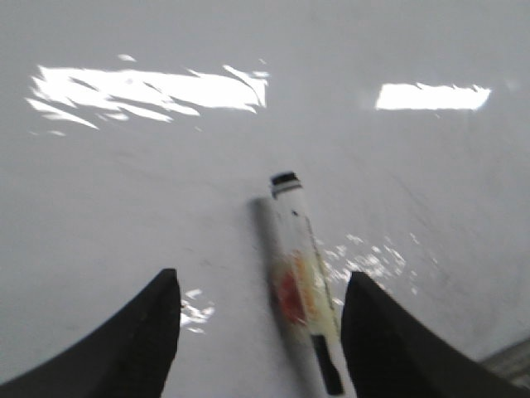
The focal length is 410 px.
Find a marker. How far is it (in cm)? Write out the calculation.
Pixel: (302, 288)
Edges: (277, 292), (326, 280)
Apparent size = sqrt((326 - 277)^2 + (292 - 280)^2) = 50 px
Actual size: about 2.6 cm
Depth = focal length * actual size / apparent size = 410 * 2.6 / 50 = 21.3 cm
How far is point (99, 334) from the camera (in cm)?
7.9
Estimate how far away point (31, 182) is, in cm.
17.3
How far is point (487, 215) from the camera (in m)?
0.32
